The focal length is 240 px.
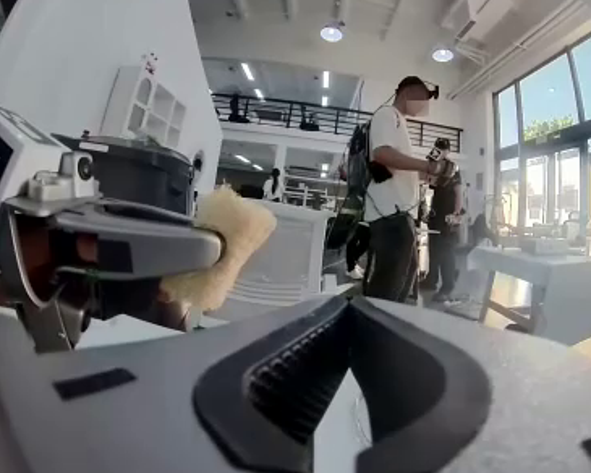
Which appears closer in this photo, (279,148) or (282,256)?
(282,256)

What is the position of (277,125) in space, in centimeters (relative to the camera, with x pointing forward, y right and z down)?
(578.1, -53.9, -276.8)

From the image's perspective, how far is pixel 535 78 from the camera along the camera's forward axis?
2.757 metres

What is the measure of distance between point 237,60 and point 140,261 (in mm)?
6725

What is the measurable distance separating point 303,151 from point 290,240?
5.555 m

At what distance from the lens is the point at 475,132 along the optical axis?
15.543ft

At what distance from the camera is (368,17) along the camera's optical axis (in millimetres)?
4028

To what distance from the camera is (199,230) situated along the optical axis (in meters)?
0.153

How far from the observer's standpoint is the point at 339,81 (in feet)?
17.707

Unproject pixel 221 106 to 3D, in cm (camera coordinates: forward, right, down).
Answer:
(583.5, -211.2, -330.1)

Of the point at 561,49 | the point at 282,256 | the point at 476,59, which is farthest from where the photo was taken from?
the point at 476,59

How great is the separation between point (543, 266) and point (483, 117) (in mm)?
6037

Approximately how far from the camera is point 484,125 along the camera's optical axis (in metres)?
4.366

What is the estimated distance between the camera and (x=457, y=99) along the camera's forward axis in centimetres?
503.9

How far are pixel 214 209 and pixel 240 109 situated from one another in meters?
6.759

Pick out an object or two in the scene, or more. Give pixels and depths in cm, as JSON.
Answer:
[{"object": "tan sponge", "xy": [235, 219], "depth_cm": 16.6}]

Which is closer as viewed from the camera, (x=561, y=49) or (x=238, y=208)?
(x=238, y=208)

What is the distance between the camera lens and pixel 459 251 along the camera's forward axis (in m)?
2.374
